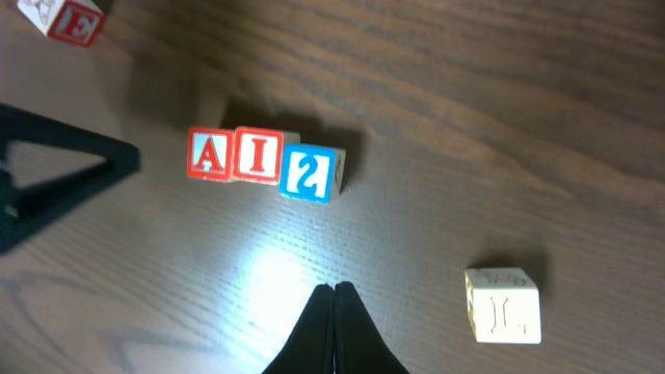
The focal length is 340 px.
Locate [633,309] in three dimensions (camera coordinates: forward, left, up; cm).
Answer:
(18.1, -16.4, -6.7)

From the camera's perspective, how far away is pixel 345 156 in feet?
0.69

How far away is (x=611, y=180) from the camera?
0.18 metres

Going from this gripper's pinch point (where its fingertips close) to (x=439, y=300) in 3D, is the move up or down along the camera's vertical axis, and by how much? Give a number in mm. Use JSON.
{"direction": "down", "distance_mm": 36}

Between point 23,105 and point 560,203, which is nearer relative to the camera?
point 560,203

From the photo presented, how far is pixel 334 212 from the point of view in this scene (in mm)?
216

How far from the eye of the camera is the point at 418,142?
0.20m

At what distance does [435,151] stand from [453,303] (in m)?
0.09

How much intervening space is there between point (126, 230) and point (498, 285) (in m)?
0.26

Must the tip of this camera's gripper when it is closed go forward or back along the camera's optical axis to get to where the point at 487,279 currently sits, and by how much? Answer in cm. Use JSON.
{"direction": "forward", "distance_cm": 8.6}

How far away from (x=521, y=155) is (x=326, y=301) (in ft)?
0.51

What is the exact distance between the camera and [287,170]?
7.39 inches

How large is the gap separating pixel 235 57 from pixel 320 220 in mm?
121

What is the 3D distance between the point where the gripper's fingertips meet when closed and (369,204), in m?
0.12

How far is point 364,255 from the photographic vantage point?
21.4cm

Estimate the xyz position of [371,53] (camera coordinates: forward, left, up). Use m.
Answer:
(0.200, -0.025, 0.078)

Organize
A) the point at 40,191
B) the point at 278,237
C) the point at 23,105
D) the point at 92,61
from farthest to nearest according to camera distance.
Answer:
the point at 23,105, the point at 92,61, the point at 278,237, the point at 40,191

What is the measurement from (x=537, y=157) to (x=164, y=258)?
257 mm

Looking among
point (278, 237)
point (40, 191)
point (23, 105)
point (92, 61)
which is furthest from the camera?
point (23, 105)

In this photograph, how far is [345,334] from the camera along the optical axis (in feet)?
0.22

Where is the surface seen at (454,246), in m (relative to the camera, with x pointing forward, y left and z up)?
(0.200, -0.074, -0.037)

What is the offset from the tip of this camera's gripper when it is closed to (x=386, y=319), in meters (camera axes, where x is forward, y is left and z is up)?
(0.120, -0.036, -0.051)

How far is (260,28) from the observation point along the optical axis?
0.21m

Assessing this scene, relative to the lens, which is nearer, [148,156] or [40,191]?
[40,191]

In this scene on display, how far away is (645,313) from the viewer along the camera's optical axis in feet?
0.59

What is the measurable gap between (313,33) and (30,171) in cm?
25.9
